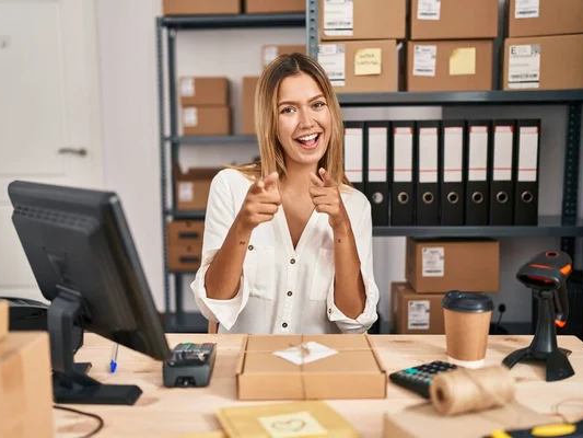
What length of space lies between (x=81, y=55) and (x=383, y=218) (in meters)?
2.15

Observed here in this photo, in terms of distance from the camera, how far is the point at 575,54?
1927 millimetres

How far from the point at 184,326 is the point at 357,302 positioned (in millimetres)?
1914

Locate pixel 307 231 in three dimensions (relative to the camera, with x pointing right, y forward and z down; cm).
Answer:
(4, 148, 3)

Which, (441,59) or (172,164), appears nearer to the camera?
(441,59)

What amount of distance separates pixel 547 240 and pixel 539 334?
1.41 m

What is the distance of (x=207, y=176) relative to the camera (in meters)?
2.91

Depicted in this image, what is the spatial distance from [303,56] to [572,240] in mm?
1436

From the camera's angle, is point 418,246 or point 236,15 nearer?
point 418,246

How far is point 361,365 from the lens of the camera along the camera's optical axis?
2.96 feet

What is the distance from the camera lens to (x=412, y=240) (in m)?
2.11

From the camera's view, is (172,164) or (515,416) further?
(172,164)

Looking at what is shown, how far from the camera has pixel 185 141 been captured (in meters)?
2.91

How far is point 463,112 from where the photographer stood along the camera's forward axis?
2298mm

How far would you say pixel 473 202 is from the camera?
2017mm

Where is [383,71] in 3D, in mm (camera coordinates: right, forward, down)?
(323, 1962, -518)

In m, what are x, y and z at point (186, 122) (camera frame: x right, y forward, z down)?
(-0.55, 2.87, -0.50)

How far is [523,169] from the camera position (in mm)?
1974

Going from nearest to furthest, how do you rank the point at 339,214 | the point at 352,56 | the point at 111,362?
the point at 111,362
the point at 339,214
the point at 352,56

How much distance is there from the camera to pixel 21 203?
0.93m

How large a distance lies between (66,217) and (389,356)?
2.11 feet

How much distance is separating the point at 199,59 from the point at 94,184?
0.96m

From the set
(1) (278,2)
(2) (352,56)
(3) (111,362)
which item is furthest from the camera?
(1) (278,2)
